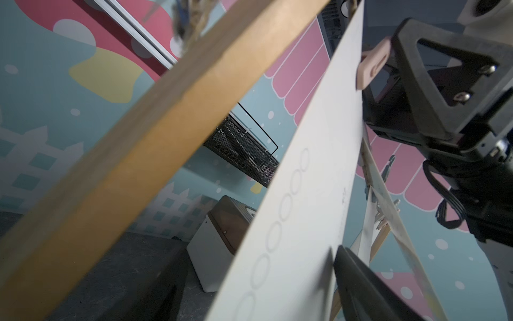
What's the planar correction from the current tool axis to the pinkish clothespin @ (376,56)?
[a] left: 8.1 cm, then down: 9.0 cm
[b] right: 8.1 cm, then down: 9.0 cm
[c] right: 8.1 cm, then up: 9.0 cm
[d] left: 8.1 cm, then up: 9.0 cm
c
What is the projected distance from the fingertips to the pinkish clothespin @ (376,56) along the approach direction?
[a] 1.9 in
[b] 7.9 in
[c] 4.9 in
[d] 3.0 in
d
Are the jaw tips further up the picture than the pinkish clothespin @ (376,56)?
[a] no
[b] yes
a
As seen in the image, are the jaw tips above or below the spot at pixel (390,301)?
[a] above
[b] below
a
